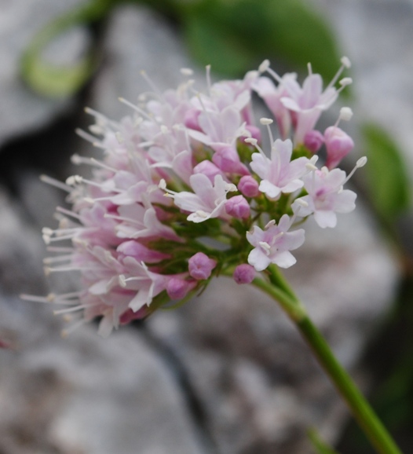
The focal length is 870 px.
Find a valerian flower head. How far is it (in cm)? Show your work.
Pixel: (195, 195)
Endpoints: (23, 296), (346, 108)
Apparent size = √((346 - 23)² + (296 - 108)²) = 374 px
True size ≈ 4.4 cm
Distance from the camera = focal length × true size / apparent size = 870 × 4.4 / 374 = 10.2 cm
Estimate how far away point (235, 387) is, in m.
0.168
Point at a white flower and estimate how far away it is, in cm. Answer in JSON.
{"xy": [326, 196], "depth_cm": 9.6}
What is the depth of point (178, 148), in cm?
10.0
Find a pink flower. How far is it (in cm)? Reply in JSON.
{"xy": [308, 104], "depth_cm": 10.6}
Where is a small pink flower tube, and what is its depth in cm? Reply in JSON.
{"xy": [337, 145], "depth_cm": 10.3}
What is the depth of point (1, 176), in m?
0.169
